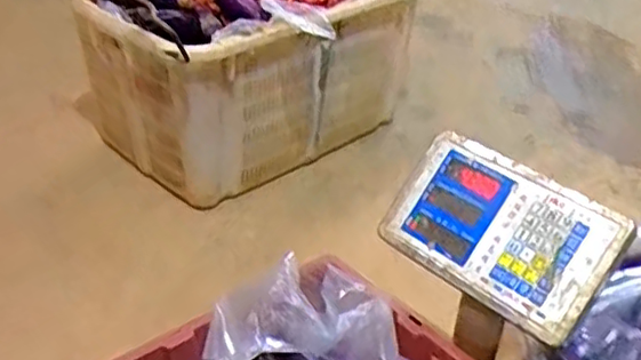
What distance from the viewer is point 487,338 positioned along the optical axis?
81.7 centimetres

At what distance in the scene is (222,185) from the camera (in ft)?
4.448

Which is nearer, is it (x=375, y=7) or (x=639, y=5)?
(x=375, y=7)

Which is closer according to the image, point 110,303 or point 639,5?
point 110,303

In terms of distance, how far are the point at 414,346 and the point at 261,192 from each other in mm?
607

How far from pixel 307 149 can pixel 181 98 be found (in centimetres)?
33.2

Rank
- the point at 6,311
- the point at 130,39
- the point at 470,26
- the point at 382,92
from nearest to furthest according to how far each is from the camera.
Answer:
the point at 6,311
the point at 130,39
the point at 382,92
the point at 470,26

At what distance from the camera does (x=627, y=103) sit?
1756 mm

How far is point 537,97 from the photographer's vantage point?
1776 millimetres

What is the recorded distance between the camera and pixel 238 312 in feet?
2.059

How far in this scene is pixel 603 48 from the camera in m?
1.990

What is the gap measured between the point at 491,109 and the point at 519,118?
0.067 metres

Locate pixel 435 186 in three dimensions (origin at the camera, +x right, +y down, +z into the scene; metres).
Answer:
(0.130, 0.008, 0.791)

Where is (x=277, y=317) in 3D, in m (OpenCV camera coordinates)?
(-0.037, 0.117, 0.598)

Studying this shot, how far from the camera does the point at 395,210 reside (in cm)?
80.0

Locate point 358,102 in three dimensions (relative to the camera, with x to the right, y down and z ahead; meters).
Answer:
(0.078, -0.161, 1.447)

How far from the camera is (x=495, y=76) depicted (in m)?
1.855

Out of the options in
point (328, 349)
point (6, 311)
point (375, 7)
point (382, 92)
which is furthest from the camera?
point (382, 92)

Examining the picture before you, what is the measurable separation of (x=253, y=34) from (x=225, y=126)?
0.197 m

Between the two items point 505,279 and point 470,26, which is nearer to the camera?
point 505,279

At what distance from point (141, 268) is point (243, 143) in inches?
11.54

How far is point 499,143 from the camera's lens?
154.8 cm

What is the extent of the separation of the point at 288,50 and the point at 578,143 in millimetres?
751
